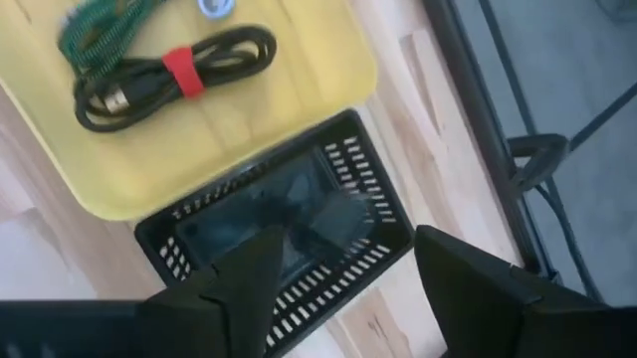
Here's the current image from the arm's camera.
Do I correct left or right to get aligned with the black basket at (317, 279)? Reply in plain English. Looks like left.
Do I correct left or right to get aligned with the yellow tray at (239, 125)? Reply in plain English. Looks like left.
remaining fingertip advance to the black basket at (317, 279)? (Unit: metres) Reply in plain English. Roughly 0.104 m.
Based on the wrist camera, what up or down move of the end effector aligns it with the yellow tray at (239, 125)? (Unit: metres) Reply in plain English. Go 0.009 m up.
What's the distance to the yellow tray at (239, 125) from the camera position? (Unit: metres) Reply in plain English. About 0.242 m from the camera.
